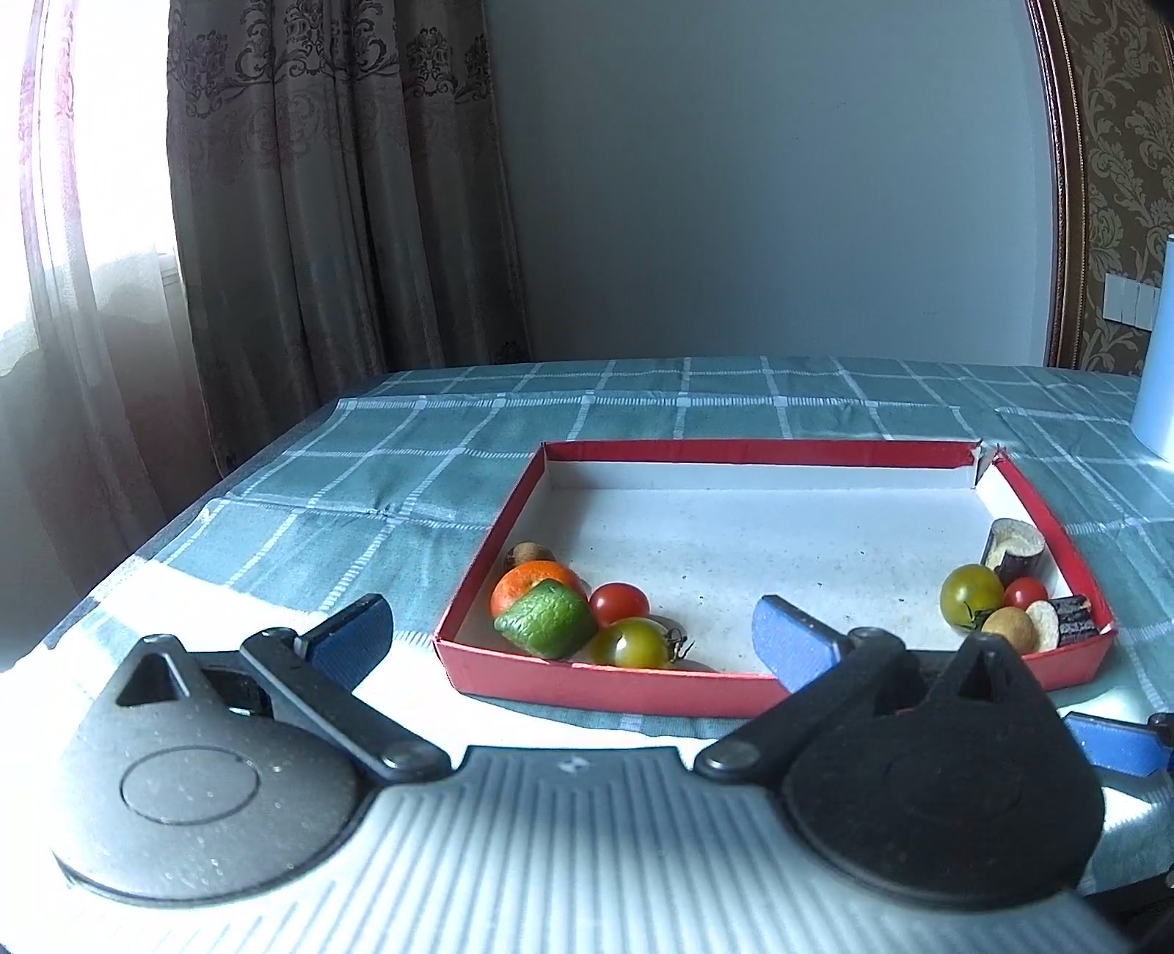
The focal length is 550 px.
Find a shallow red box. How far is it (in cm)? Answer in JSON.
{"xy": [588, 687], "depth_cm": 20.0}
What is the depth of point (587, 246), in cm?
121.8
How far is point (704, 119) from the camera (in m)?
0.971
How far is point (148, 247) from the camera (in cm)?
58.1
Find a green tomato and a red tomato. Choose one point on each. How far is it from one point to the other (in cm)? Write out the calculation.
Green tomato: pixel (635, 643), depth ≈ 20.3 cm
Red tomato: pixel (618, 602), depth ≈ 23.6 cm
Difference across the image ≈ 0.9 cm
Depth difference = 23.6 - 20.3 = 3.3 cm
Total distance = sqrt(difference across the image^2 + depth difference^2) = sqrt(0.9^2 + 3.3^2) = 3.4 cm
